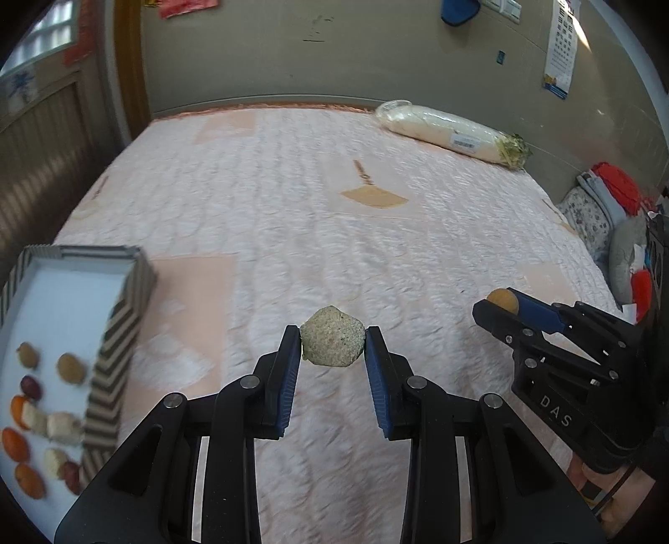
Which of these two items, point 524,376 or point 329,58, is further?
point 329,58

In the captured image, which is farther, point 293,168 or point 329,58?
point 329,58

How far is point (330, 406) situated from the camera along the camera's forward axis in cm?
14.3

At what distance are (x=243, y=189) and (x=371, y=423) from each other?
0.833 feet

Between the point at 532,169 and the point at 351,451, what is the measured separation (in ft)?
3.997

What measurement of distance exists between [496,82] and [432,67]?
24.4 cm

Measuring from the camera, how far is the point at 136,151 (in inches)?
12.70

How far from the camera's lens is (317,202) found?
260mm

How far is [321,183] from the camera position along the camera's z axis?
0.927ft

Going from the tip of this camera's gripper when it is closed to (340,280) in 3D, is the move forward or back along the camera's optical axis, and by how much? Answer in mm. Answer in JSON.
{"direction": "forward", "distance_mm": 72}

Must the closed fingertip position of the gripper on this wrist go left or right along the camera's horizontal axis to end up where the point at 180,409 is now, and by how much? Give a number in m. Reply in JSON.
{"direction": "left", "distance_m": 0.046}

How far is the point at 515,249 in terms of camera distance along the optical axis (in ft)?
0.852

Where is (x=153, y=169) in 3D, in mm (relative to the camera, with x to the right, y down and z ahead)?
(-256, -150, 284)

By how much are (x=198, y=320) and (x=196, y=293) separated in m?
0.024

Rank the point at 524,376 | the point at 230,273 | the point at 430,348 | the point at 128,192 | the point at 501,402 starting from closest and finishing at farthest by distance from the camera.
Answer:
the point at 501,402, the point at 524,376, the point at 430,348, the point at 230,273, the point at 128,192

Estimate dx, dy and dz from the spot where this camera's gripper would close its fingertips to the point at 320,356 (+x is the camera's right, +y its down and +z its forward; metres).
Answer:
(-0.005, 0.002, -0.020)

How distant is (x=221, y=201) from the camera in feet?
0.809

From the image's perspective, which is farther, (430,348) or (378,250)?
(378,250)

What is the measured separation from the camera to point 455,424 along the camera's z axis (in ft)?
0.208

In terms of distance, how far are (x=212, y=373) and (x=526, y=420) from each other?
0.239 meters

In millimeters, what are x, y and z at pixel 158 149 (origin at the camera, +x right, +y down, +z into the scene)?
(-289, -208, 323)

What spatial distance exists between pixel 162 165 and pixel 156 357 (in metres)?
0.287

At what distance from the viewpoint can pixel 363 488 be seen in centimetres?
11.1

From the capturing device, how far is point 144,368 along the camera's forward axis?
136mm

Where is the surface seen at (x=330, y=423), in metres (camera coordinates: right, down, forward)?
(0.000, 0.090, 0.136)

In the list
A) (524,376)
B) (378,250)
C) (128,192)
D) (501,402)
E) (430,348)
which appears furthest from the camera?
(128,192)

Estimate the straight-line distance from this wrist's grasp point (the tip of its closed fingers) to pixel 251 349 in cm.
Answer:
6.1
